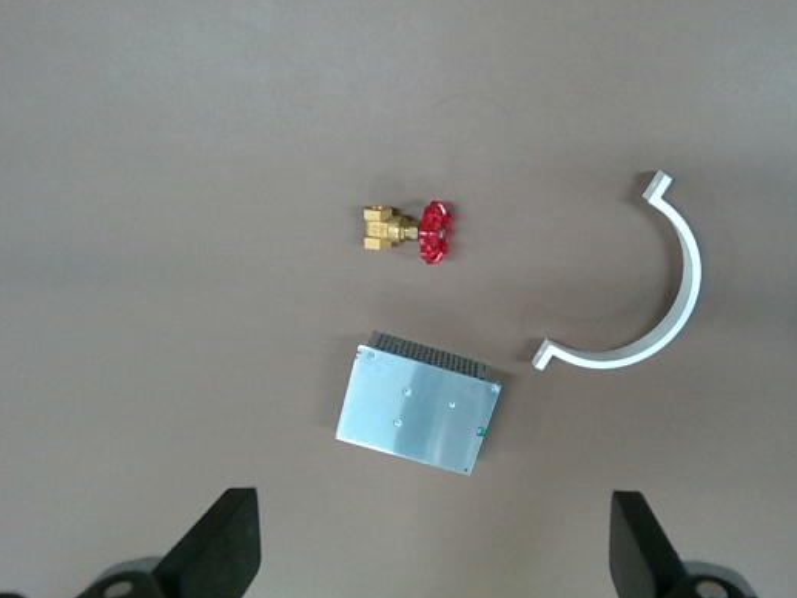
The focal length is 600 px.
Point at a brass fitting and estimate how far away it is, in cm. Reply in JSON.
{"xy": [390, 228], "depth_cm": 49.8}
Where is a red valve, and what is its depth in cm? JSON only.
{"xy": [438, 218], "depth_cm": 48.3}
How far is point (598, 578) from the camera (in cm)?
63.0
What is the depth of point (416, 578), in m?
0.64
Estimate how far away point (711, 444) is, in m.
0.58
